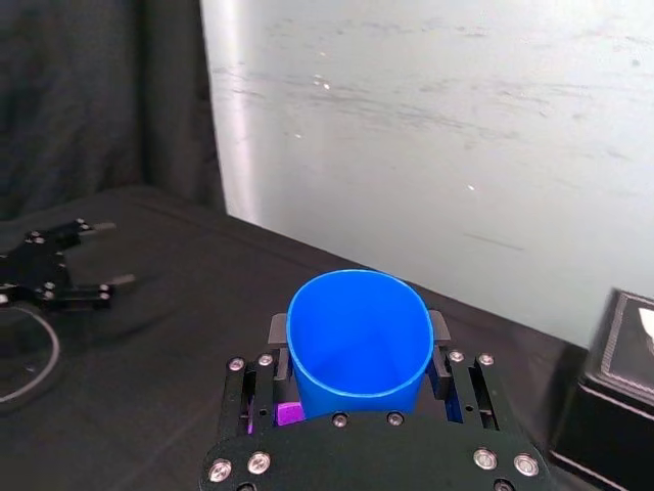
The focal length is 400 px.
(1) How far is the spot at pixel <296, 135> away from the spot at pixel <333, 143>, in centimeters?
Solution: Looks like 10.3 cm.
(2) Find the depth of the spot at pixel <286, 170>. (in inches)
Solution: Approximately 37.6 in.
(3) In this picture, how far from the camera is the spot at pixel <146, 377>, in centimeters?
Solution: I'd say 38.8 cm.
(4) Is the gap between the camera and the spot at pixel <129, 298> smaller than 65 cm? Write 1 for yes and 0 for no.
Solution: 1
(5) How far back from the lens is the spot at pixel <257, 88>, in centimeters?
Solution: About 90.8 cm from the camera.
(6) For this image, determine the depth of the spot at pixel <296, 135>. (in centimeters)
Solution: Somewhere near 89.0 cm.
